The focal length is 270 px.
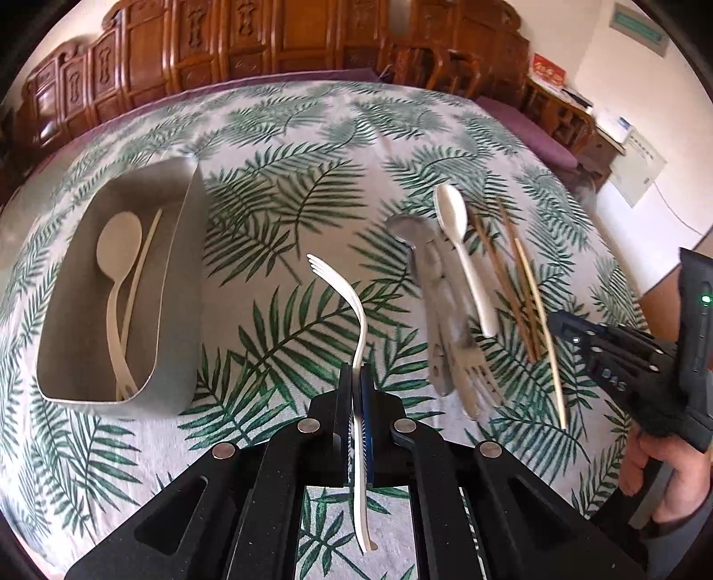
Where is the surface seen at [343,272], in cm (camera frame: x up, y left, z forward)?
(2.3, 1.0, 20.4)

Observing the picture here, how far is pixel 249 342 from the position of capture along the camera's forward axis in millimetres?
169

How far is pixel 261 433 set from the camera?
0.466 feet

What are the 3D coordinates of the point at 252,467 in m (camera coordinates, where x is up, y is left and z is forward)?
(-0.049, 0.031, 0.067)

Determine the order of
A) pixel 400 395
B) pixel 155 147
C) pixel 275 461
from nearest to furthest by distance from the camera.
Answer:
pixel 275 461 → pixel 400 395 → pixel 155 147

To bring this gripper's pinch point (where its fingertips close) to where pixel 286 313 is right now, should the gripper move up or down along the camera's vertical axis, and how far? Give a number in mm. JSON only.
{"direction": "up", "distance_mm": 28}

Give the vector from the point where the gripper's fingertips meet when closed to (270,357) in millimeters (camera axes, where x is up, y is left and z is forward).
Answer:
(1, 54, 36)

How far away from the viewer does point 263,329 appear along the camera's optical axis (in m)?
0.17

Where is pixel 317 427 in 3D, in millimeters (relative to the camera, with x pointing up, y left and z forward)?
(-38, 12, 78)

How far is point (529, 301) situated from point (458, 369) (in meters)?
0.11

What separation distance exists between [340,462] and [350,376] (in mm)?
45

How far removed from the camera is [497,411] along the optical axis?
16.4 centimetres

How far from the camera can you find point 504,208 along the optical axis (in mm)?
280

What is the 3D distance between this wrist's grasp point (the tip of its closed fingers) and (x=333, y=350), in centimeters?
4.6

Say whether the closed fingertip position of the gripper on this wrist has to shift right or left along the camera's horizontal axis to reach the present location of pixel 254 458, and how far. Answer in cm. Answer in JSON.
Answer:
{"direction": "left", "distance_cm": 3.0}

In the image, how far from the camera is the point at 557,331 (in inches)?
7.28

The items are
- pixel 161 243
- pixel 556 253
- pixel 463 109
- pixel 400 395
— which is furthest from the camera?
pixel 463 109

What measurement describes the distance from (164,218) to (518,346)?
1.104 feet

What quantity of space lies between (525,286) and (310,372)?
0.20 metres

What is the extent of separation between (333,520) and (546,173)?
22.60 inches

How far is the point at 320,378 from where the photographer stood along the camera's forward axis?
0.16 meters

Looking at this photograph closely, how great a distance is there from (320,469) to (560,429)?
20.6 centimetres

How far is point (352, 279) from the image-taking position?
0.20 metres

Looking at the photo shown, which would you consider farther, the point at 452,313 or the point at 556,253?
the point at 556,253

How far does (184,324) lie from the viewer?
14.0cm

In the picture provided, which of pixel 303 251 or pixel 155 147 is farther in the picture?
pixel 155 147

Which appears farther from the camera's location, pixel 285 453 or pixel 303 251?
pixel 303 251
